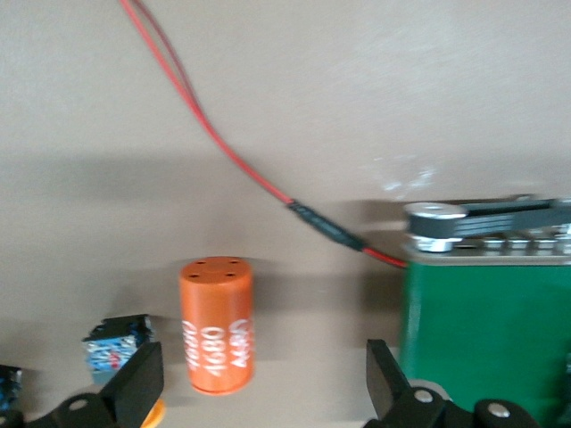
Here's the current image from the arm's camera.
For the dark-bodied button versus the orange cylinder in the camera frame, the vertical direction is up.
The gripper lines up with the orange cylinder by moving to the left.
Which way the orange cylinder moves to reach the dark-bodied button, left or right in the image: right.
